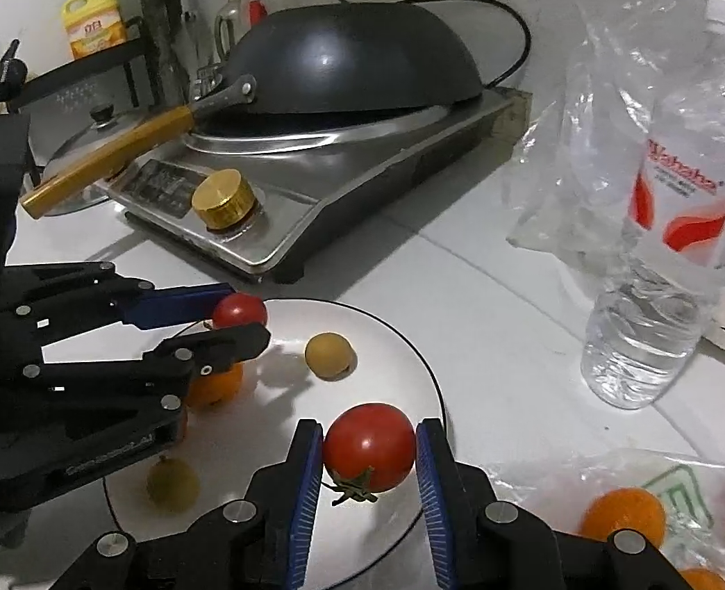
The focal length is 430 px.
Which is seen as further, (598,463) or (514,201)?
(514,201)

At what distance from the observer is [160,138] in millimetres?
345

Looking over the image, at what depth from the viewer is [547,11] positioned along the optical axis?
404mm

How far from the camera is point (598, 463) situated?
17.7 centimetres

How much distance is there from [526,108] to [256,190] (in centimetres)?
39.9

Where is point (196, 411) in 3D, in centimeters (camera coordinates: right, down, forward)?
(-9.7, 6.6, 22.9)

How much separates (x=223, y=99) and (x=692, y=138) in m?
0.38

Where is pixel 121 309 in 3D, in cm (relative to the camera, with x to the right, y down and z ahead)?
(-11.1, 0.5, 17.4)

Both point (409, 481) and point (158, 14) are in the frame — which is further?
point (158, 14)

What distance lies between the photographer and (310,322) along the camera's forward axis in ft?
0.83

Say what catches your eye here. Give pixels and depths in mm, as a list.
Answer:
- white plate (416, 365): 218 mm
- bottle (680, 226): 146 mm
- larger tomato (369, 446): 112 mm

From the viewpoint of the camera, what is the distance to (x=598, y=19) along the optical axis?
0.20 metres

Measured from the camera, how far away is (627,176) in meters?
0.21

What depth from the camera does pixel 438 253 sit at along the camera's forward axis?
13.55 inches

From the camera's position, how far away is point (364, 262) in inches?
13.39

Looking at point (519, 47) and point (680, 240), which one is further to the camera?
point (519, 47)

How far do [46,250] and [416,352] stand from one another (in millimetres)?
474

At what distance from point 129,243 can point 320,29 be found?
0.950 feet
